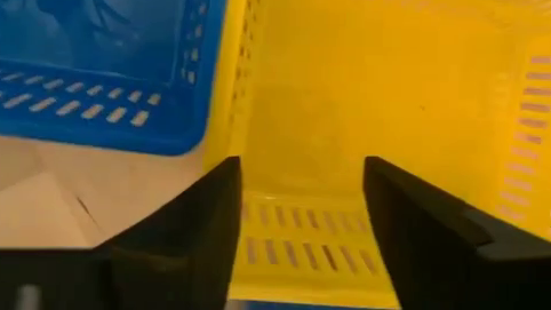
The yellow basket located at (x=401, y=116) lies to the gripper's right.
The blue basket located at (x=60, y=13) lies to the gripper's left.
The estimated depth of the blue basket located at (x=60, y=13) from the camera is 14.4 centimetres.
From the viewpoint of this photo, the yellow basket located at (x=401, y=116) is 17.1 centimetres away.
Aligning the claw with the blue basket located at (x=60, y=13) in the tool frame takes 9.4 centimetres to the left and 3.9 centimetres up.
